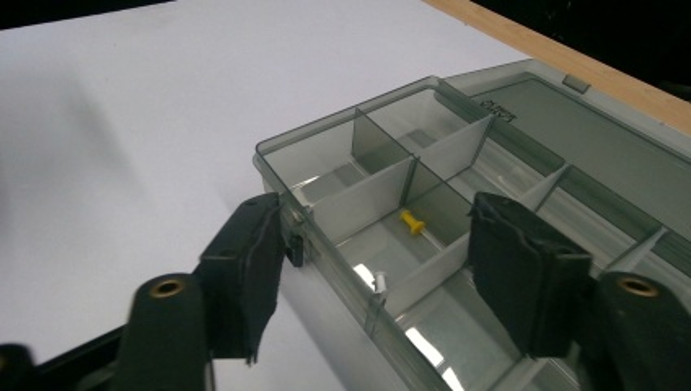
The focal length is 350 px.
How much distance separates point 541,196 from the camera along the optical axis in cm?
18.4

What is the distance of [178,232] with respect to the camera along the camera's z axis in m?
0.19

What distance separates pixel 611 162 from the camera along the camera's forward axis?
246mm

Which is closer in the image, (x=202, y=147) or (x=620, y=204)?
(x=620, y=204)

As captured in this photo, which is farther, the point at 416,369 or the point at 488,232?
the point at 416,369

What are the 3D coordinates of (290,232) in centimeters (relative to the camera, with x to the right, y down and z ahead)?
(-2.4, 1.6, 16.0)

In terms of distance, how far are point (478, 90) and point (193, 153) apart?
216mm

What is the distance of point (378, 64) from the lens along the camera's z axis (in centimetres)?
31.5

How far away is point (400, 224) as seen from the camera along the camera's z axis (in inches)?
7.91

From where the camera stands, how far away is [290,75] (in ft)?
0.97

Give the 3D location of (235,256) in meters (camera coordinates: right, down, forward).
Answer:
(-0.021, 0.012, 0.069)

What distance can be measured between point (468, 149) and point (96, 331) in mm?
213

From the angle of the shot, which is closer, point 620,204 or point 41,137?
point 620,204

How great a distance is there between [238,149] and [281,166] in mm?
57

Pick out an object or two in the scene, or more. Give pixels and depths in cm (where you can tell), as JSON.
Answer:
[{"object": "box wall", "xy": [326, 269]}, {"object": "yellow pushpin", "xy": [413, 222], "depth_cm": 19.5}, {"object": "white pushpin", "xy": [378, 282]}]

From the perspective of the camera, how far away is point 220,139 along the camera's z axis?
0.791 feet

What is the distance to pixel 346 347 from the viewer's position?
15.7cm

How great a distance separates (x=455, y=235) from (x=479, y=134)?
0.07 metres
